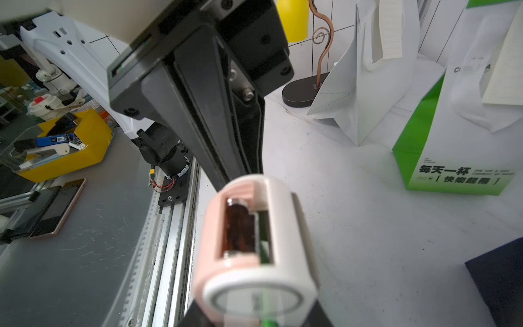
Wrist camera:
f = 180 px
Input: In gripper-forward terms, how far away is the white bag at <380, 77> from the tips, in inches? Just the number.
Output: 13.0
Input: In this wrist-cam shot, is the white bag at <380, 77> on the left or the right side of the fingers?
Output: right
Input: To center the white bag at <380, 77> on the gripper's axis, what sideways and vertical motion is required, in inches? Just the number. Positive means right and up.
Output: 9.6, 2.7
